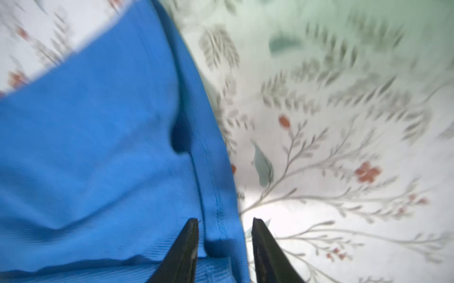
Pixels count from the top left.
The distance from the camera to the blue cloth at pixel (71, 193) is 12.7 centimeters.
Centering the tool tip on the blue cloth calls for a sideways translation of 12.2 centimeters to the left.
